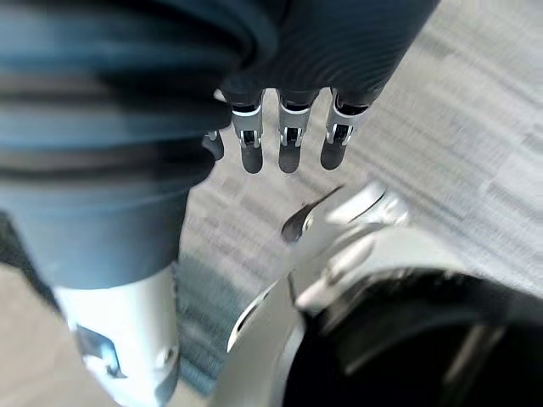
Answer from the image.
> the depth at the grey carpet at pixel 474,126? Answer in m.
0.557 metres
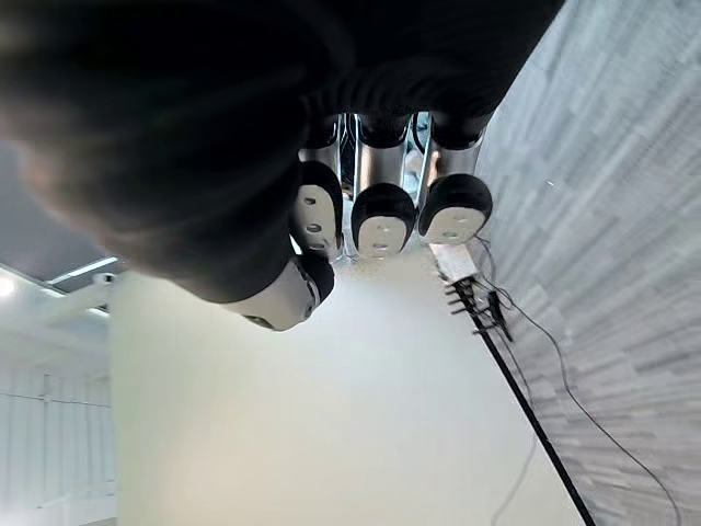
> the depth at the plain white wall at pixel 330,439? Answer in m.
1.760 metres
